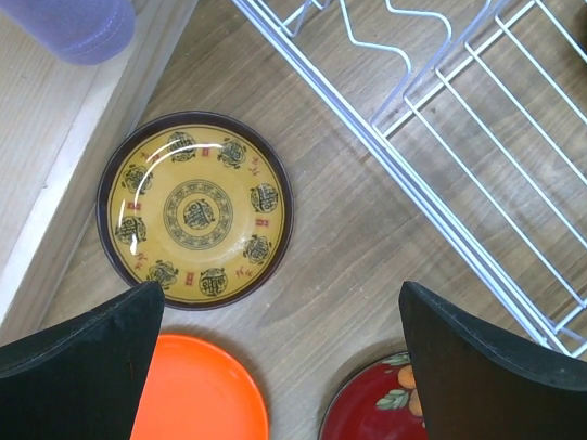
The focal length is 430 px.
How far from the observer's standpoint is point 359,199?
0.336m

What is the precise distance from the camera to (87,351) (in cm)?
9.8

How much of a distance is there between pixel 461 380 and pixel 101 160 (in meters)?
0.300

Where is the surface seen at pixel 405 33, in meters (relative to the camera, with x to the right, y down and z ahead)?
(0.088, -0.148, 0.339)

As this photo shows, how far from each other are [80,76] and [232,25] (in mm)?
128

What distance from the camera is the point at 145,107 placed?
344mm

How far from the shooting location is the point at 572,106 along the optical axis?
331 millimetres

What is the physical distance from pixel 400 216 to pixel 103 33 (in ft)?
0.768

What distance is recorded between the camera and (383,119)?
0.337m

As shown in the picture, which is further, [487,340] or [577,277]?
[577,277]

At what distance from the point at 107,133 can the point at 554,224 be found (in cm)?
34.7

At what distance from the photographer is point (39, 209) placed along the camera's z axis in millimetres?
292

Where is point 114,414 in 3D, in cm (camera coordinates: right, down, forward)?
(-4.8, 5.2, 11.1)

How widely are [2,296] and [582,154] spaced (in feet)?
1.452

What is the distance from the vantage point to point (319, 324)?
33.5 cm

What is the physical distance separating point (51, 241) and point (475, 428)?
0.305m

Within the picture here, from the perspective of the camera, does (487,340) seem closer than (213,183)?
Yes

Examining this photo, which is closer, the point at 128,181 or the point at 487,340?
the point at 487,340

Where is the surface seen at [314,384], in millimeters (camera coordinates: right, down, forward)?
(17, 132, 334)

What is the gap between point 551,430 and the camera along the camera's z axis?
5.9 centimetres

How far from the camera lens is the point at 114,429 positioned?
11.1 cm
